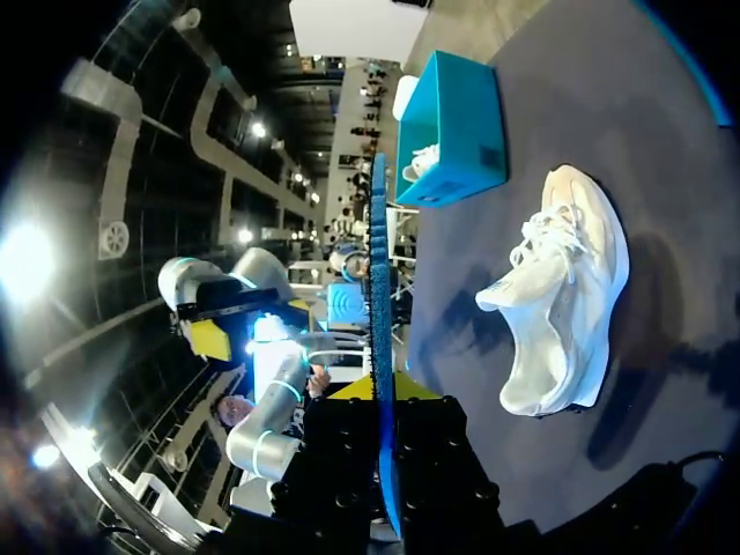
Query: How far does the teal box @ (457, 116) sit from the shoe @ (567, 305)? (Unit: metres)
Result: It comes to 0.37 metres.
Query: what depth is the shoe @ (567, 305) at
(Unit: metres)
Result: The shoe @ (567, 305) sits about 0.17 metres away.
Query: If I'm looking through this camera, how far away is pixel (192, 172)? (Unit: metres)
Result: Depth: 3.80 metres.
Query: Where along the depth axis is the teal box @ (457, 116), counting from the camera? (Unit: metres)
Result: Estimated at 0.35 metres.
